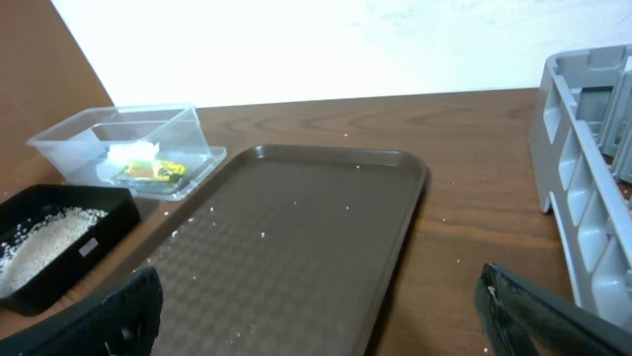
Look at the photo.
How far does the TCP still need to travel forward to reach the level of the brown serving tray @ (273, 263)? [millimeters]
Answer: Looks like 191 millimeters.
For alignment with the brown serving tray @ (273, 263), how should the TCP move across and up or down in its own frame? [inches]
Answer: To line the gripper up with the brown serving tray @ (273, 263) in its own frame, it should move 1.7 inches to the left and 5.8 inches down.
